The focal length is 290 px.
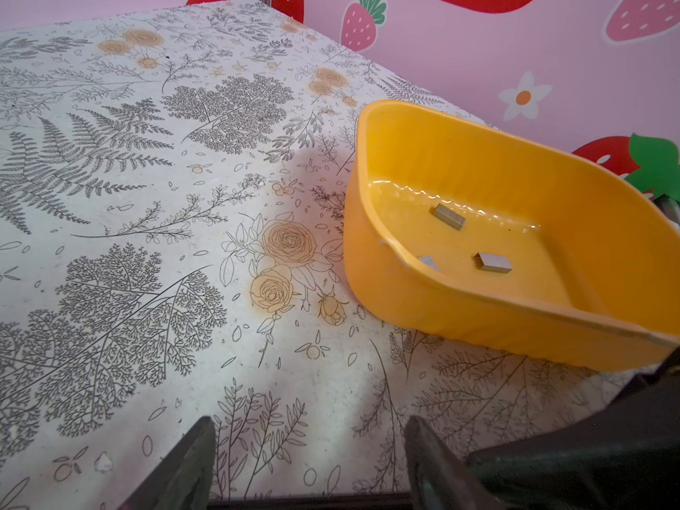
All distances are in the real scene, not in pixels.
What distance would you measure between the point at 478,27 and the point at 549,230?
1.039 ft

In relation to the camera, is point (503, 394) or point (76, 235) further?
point (503, 394)

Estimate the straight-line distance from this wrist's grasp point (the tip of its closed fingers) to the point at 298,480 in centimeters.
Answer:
5.3

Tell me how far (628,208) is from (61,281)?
1.317ft

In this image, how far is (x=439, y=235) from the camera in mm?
253

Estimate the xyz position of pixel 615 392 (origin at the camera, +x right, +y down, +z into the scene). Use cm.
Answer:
(18.8, 8.9, 21.2)

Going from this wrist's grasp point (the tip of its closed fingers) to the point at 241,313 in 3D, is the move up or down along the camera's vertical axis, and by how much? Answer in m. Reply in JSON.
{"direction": "up", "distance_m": 0.023}

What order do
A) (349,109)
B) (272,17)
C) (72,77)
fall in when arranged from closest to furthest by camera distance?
(72,77) → (349,109) → (272,17)

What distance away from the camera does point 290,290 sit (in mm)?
180

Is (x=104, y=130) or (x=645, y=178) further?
(x=645, y=178)

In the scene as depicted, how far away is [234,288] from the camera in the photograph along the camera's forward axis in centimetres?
16.8

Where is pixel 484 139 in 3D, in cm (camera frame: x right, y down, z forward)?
(11.7, -8.8, 25.1)

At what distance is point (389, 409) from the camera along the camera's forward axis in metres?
0.156

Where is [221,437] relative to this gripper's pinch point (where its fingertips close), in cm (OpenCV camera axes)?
(-4.5, 2.4, 3.2)

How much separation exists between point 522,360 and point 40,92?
1.351 feet

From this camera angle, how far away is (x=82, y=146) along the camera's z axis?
0.195m

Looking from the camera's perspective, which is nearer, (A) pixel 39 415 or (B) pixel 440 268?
(A) pixel 39 415

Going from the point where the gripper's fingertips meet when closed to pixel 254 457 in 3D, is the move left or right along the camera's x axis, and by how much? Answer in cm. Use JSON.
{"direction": "left", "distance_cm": 2.9}

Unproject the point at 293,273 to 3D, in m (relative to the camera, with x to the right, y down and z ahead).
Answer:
(-0.032, 0.012, 0.188)

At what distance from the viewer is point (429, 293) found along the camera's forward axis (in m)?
0.140

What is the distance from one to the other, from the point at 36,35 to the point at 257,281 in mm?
329

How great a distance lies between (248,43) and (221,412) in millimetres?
417

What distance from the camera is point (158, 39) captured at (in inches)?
12.44

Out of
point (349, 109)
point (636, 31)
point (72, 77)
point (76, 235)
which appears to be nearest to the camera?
point (76, 235)

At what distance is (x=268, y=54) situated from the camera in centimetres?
37.3

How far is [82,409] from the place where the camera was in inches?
4.41

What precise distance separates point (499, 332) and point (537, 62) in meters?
0.438
